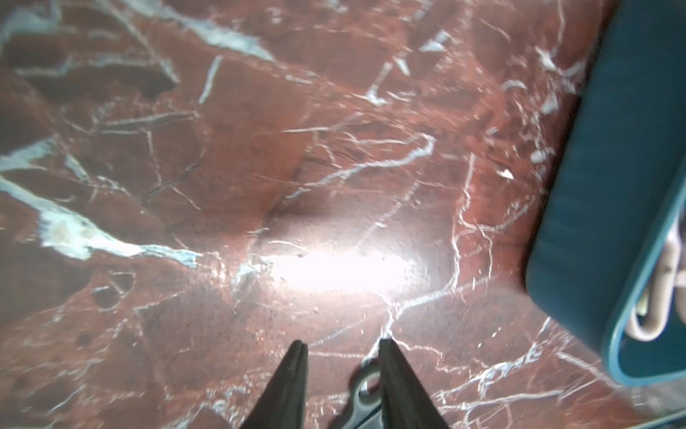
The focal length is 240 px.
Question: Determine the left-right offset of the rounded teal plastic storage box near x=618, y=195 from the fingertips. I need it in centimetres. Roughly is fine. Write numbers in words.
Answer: Fifteen centimetres right.

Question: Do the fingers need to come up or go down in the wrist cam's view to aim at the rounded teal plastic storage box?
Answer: Up.

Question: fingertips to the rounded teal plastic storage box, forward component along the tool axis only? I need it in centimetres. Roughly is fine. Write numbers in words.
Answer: Six centimetres.

